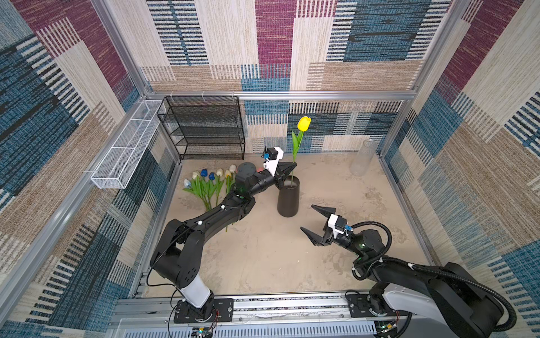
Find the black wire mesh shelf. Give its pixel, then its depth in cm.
(200, 130), 113.9 cm
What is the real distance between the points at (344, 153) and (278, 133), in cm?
41.8
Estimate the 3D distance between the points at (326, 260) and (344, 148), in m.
0.69
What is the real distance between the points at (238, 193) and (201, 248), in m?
0.25
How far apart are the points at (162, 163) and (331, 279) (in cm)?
96.7
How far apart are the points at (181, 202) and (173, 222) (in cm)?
59.2
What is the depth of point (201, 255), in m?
0.49
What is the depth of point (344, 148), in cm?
127.6
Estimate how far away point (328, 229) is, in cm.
67.7
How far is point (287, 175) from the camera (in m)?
0.76
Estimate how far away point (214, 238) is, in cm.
91.9
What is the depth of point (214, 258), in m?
0.86
